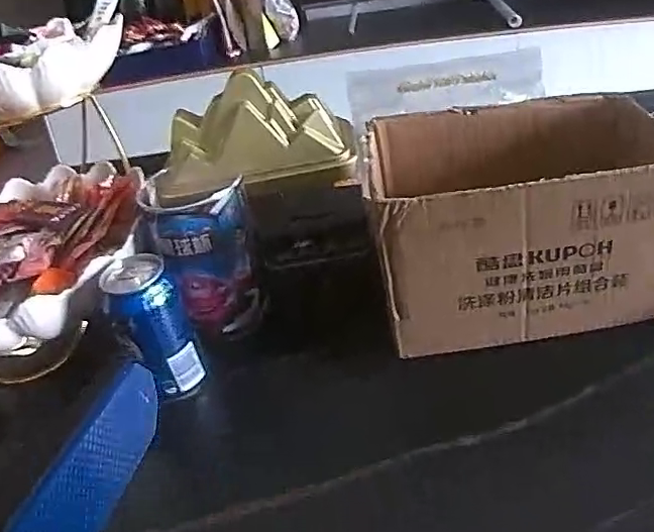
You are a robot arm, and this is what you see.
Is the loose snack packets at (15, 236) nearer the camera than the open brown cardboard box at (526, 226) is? no
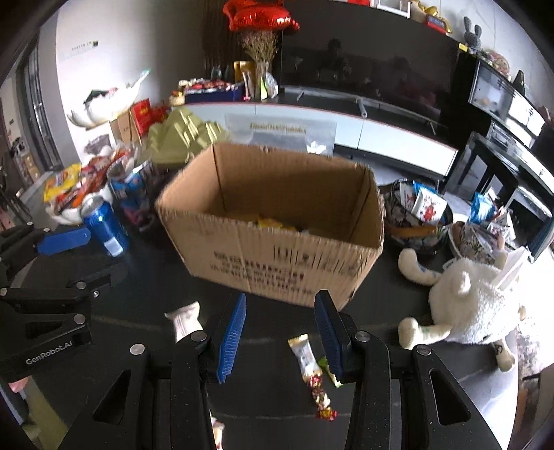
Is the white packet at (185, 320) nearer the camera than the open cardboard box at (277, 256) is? no
